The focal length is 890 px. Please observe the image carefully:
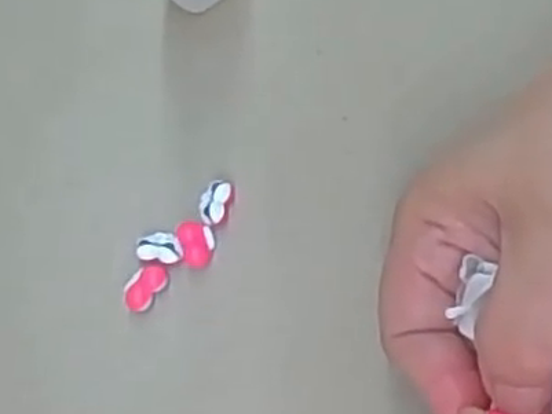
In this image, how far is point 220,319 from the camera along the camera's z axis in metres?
0.286

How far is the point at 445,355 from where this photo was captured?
0.230 meters

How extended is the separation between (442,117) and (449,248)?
0.062 meters

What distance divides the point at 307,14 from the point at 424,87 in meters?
0.052

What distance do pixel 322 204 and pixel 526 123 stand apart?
8.7 centimetres

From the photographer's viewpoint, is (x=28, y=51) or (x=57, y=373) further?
(x=28, y=51)

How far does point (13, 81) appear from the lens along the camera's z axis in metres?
0.321

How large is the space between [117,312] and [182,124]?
0.209 feet

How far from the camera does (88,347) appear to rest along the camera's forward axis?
0.955 ft

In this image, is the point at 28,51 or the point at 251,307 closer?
the point at 251,307

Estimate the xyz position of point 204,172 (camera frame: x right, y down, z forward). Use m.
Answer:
(-0.022, -0.011, 0.299)

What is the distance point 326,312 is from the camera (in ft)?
0.913

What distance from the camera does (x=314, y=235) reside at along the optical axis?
0.284 m

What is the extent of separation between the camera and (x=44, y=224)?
1.005ft

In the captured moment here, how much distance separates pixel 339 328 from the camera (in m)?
0.276

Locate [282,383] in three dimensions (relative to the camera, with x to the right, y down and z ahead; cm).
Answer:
(0.3, 5.3, 27.7)

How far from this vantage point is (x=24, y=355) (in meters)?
0.295

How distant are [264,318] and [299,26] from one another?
3.91 inches

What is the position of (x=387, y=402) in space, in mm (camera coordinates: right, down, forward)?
(33, 58, 267)

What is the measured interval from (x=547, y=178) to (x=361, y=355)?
9.4 cm
